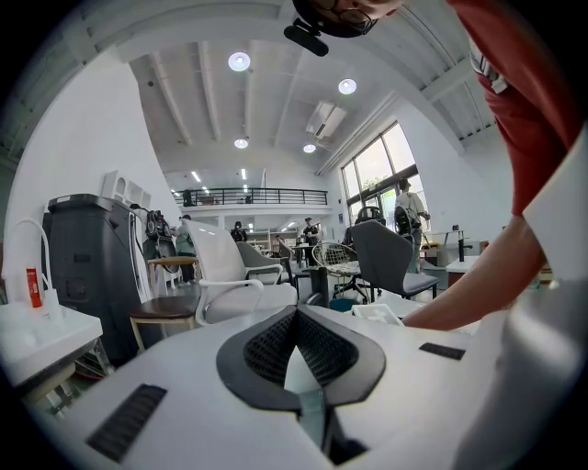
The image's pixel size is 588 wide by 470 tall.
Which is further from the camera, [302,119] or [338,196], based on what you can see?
[338,196]

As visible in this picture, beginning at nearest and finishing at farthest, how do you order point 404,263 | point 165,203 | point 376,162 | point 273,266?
1. point 404,263
2. point 273,266
3. point 165,203
4. point 376,162

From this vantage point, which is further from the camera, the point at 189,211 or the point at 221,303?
the point at 189,211

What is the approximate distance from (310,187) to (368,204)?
2823 millimetres

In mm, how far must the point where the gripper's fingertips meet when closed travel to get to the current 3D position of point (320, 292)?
223

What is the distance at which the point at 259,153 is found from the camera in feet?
18.167

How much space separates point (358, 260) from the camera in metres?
0.916

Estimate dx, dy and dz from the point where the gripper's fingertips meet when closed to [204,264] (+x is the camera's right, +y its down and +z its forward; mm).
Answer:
(-410, 77, 463)

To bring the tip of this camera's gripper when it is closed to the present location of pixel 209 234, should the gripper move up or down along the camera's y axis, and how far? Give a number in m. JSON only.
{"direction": "up", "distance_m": 0.066}

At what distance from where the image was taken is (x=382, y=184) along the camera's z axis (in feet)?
12.895

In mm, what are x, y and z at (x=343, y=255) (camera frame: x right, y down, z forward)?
(607, 226, 1583)

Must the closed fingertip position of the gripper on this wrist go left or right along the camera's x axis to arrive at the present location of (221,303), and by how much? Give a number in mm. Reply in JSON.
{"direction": "left", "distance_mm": 352}

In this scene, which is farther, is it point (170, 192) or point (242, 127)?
point (242, 127)

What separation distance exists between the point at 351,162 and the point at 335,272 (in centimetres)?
576.7

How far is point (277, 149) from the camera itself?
574.2 cm

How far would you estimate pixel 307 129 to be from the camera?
173.28 inches

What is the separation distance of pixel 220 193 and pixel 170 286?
13.914 ft

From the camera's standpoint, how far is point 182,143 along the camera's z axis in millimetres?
4500

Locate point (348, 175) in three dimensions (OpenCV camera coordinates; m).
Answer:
(2.474, -2.663, 5.537)

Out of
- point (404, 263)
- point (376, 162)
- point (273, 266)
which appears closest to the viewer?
point (404, 263)

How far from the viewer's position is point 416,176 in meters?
2.924

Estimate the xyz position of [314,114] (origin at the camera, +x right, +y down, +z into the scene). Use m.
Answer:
(0.759, -4.092, 3.725)

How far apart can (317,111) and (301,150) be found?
2476 millimetres

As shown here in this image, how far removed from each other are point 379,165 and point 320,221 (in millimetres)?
3806

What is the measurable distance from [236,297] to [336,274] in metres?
0.823

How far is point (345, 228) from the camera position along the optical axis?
5.643 m

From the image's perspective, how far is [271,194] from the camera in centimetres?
591.1
